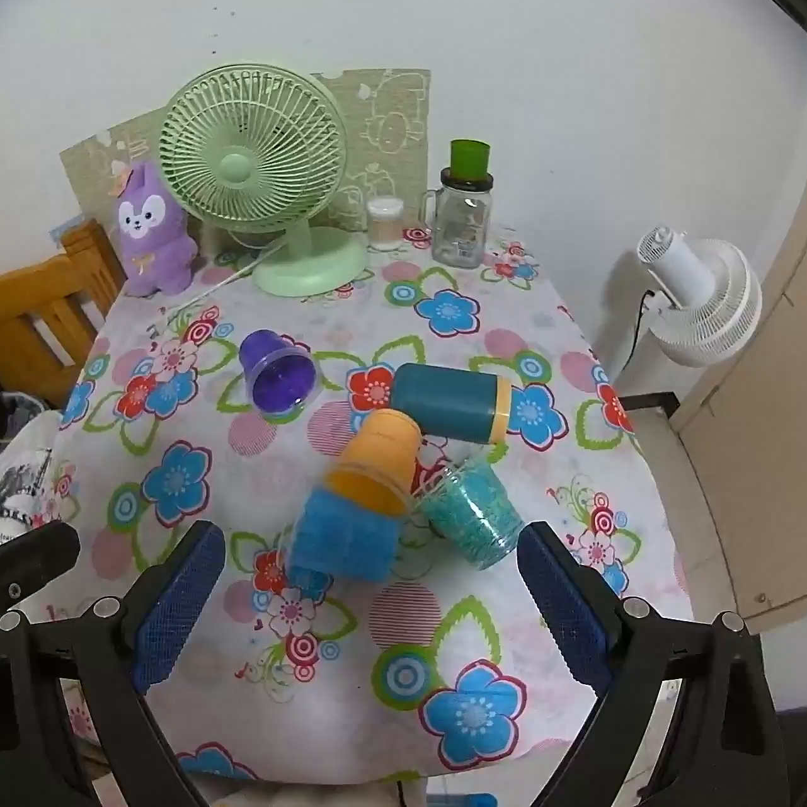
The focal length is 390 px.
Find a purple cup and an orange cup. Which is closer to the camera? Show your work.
Purple cup: at (276, 393), depth ≈ 39.5 cm
Orange cup: at (374, 470), depth ≈ 27.7 cm
Compare the depths: 27.7 < 39.5
Closer to the camera: orange cup
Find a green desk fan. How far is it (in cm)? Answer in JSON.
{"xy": [252, 140], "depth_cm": 28.9}
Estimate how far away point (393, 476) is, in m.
0.28
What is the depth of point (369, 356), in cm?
43.9
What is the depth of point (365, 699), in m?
0.24
